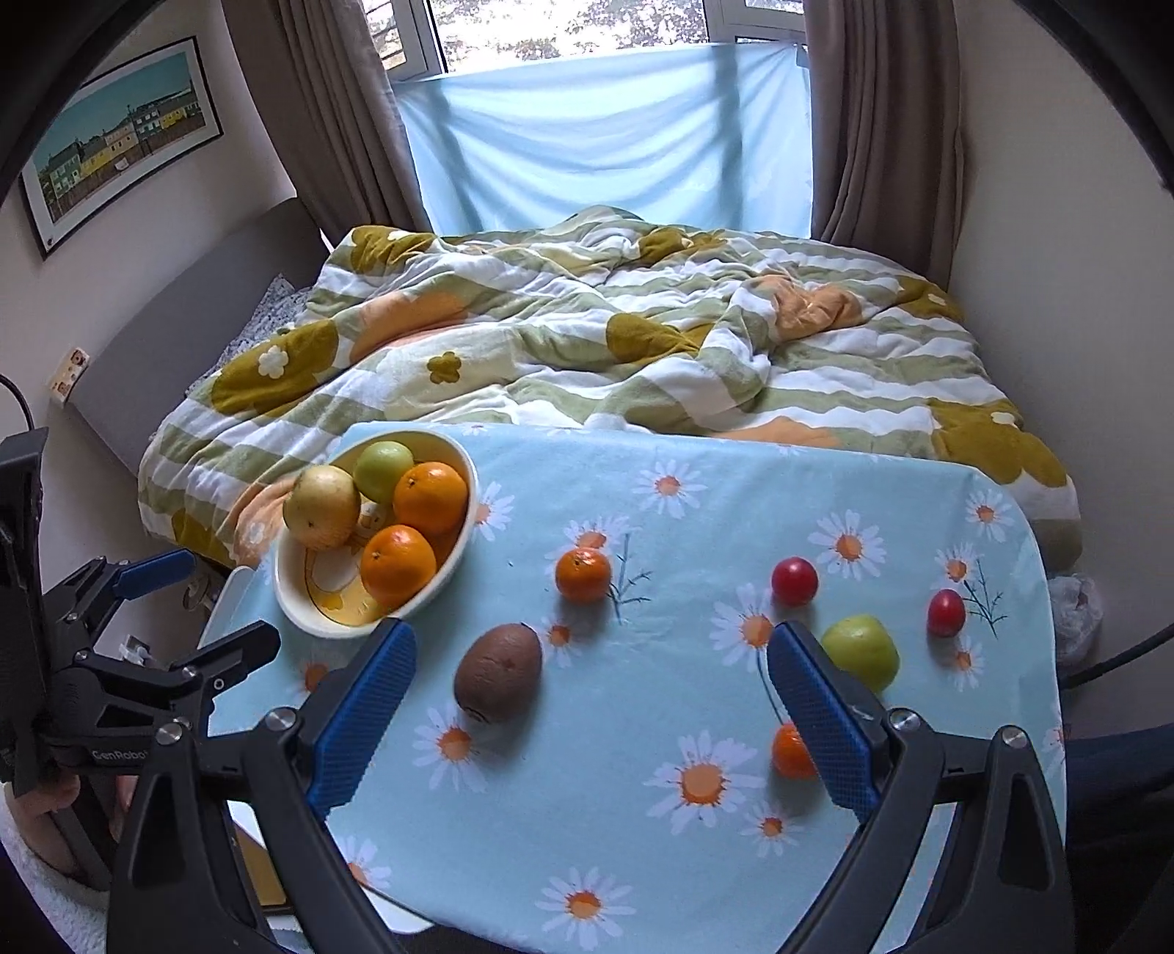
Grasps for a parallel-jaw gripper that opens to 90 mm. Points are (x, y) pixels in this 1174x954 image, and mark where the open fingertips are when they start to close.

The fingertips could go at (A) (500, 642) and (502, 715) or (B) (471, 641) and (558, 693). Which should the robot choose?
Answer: B

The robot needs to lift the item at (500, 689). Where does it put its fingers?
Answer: [[456, 718], [553, 633]]

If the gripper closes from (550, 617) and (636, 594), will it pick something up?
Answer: No

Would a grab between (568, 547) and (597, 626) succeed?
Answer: Yes

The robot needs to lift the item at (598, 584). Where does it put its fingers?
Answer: [[544, 597], [626, 569]]

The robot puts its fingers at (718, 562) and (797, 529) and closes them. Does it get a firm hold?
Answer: No

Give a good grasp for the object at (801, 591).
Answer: [[757, 569], [825, 608]]

